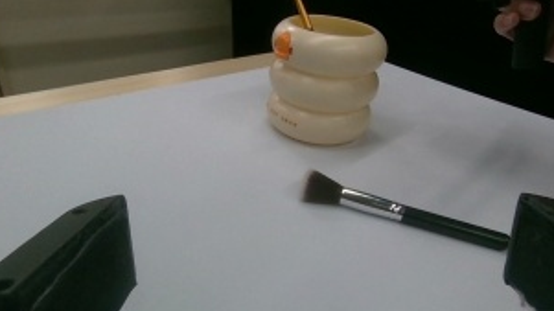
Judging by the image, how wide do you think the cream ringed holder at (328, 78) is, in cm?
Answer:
9.6
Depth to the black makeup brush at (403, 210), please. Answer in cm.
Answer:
28.3
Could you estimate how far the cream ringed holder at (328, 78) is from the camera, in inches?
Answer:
13.1
